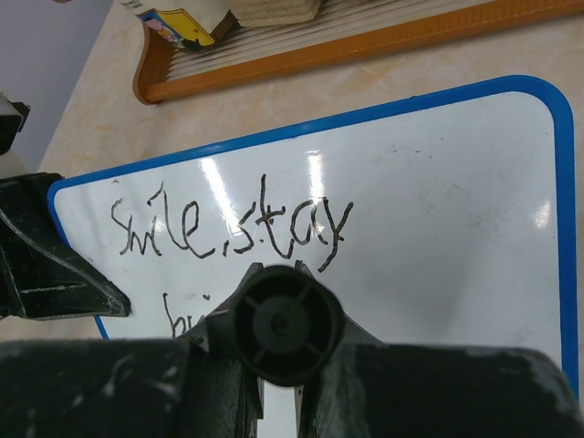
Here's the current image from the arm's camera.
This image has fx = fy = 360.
Input: Please give distance of the point at (295, 46) from the point at (568, 130). Measure in cm. Digits only.
Output: 31.3
Input: What's the camera's distance to the point at (498, 129) in cm? Digits only.
Output: 13.4
Input: Find the depth of the point at (407, 155). Measure in cm. Digits only.
Output: 15.1
Input: depth check: the point at (568, 130) beyond the point at (113, 335)?
Output: no
Input: what depth is the point at (159, 299) at
Measure in cm. Digits only.
Output: 24.4
Input: Tell me the distance from the viewpoint to the point at (295, 46). Measure in cm. Digits only.
Output: 38.1
Input: Between the point at (498, 129) and the point at (316, 67), what's the distance in cm? Digits only.
Output: 27.0
Input: Depth reading at the point at (316, 67) in cm? Digits only.
Output: 36.8
